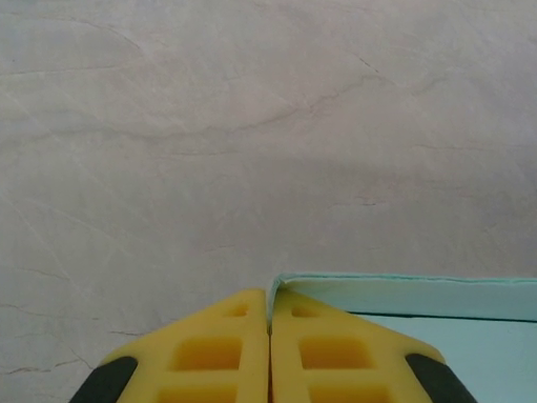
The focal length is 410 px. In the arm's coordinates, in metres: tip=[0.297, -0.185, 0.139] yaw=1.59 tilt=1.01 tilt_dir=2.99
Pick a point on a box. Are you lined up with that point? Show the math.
Box: at (482, 324)
Spot straight below the gripper: (200, 359)
Error right in the image ~ 0.065 m
Error up in the image ~ 0.002 m
Image right, in the arm's axes = (cos(yaw), sin(yaw)) = (cos(1.59), sin(1.59)) = (-0.019, 1.000)
Image up, in the arm's axes = (-sin(yaw), cos(yaw)) = (-1.000, -0.019)
Move = error right * image right + error up * image up = 0.065 * (-0.019, 1.000) + 0.002 * (-1.000, -0.019) = (-0.003, 0.065) m
Goal = tip + move = (0.297, -0.185) + (-0.003, 0.065) = (0.294, -0.120) m
Length of the move = sqrt((-0.003)**2 + 0.065**2) = 0.065 m
Lined up (within 0.02 m)? 0.065 >= 0.02, so no
